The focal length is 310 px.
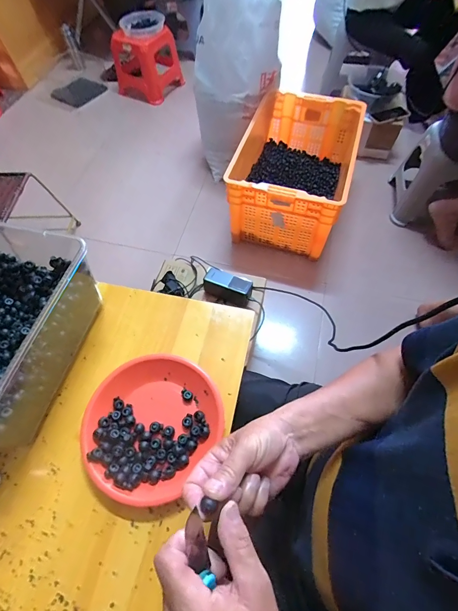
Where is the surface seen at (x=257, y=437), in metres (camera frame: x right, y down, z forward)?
(0.029, 0.133, 0.315)

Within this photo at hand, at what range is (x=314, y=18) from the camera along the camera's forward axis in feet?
6.911

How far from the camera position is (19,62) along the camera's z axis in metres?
1.874

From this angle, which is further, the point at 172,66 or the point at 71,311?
the point at 172,66

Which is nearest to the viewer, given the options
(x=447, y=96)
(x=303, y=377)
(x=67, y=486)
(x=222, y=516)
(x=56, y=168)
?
(x=222, y=516)

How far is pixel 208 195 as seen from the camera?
150.5 cm

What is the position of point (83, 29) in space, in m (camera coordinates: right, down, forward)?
(-0.895, -1.700, 1.920)

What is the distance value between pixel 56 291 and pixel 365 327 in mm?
1040

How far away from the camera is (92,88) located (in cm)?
182.5

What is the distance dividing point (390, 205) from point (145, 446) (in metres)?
1.337

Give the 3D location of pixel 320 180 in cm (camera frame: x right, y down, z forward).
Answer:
(38.9, -53.5, 133.0)

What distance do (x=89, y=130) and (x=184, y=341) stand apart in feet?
5.625

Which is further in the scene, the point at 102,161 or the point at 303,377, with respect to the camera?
the point at 102,161

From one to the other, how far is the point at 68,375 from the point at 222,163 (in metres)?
1.173

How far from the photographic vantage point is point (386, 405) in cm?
37.5

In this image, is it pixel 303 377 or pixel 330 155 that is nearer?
pixel 303 377

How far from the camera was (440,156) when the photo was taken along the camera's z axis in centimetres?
119.7

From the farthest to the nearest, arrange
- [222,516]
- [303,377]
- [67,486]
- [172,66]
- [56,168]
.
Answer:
[172,66] → [56,168] → [303,377] → [67,486] → [222,516]

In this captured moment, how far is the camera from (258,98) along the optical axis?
3.952ft

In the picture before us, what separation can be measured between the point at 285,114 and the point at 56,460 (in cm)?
140.1

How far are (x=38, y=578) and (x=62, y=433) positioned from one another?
0.164 meters

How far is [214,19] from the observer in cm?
100.8

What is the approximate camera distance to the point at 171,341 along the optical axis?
528 mm
